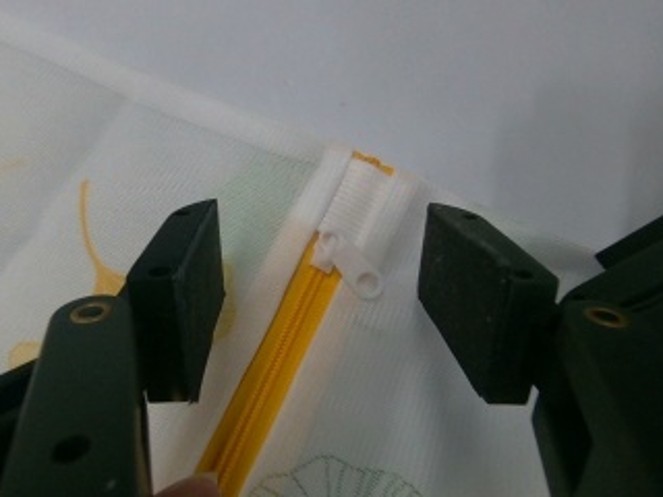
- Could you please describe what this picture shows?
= Two dark gripper fingers are positioned on either side of a yellow-orange zipper with a white pull tab, on thin white fabric with printed designs.
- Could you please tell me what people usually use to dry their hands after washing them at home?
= A towel
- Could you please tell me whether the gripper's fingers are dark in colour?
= Yes, the gripper's fingers are dark.
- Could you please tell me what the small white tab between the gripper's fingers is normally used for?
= Opening and closing a zipper
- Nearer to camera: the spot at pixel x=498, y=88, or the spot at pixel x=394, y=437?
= spot at pixel x=394, y=437
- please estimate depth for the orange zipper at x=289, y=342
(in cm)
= 11.2
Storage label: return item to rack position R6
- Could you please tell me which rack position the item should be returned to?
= The item should be returned to rack position R6.
